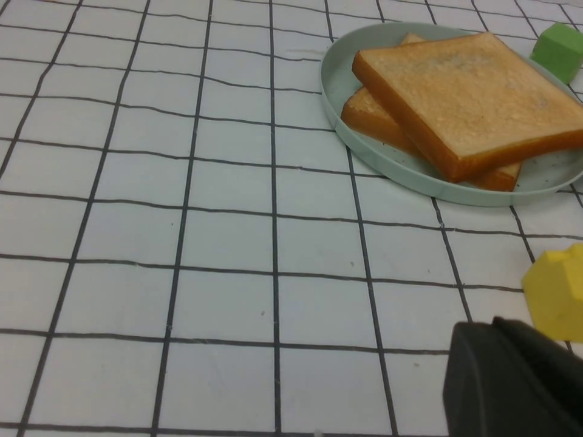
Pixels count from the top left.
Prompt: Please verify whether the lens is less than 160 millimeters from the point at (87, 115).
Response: No

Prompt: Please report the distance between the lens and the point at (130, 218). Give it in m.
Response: Around 0.277 meters

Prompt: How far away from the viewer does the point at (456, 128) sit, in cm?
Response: Around 31.6 centimeters

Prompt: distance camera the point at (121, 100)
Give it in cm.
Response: Around 34.0 centimeters

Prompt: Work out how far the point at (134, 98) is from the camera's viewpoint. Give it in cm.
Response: Around 34.4 centimeters

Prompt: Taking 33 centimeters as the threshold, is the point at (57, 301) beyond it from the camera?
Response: No

